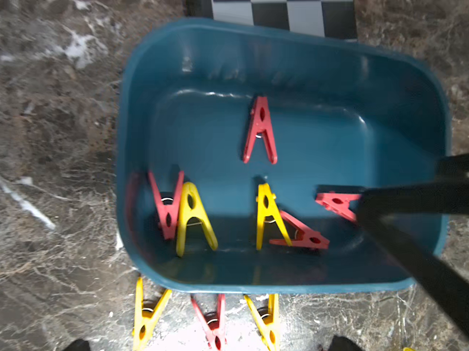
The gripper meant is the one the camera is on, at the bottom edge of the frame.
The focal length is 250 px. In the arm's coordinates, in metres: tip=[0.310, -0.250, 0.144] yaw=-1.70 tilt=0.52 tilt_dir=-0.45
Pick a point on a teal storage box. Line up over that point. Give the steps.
Teal storage box: pixel (128, 111)
Spot straight below the gripper: (189, 297)
Offset right in the picture ≈ -0.038 m
Offset up in the picture ≈ 0.108 m
Picture right, in the arm's axes = (cos(yaw), sin(yaw)) = (cos(-1.70), sin(-1.70)) = (-0.129, -0.992)
Picture up, in the arm's axes = (-sin(yaw), cos(yaw)) = (0.992, -0.129)
Move = offset right · picture right + offset up · picture up = -0.038 · (-0.129, -0.992) + 0.108 · (0.992, -0.129) = (0.112, 0.024) m
Goal = tip + move = (0.310, -0.250) + (0.112, 0.024) = (0.422, -0.226) m
Length of the move = √(0.112² + 0.024²) = 0.115 m
Lined up before the move (within 0.02 m)? 0.115 ≥ 0.02, so no
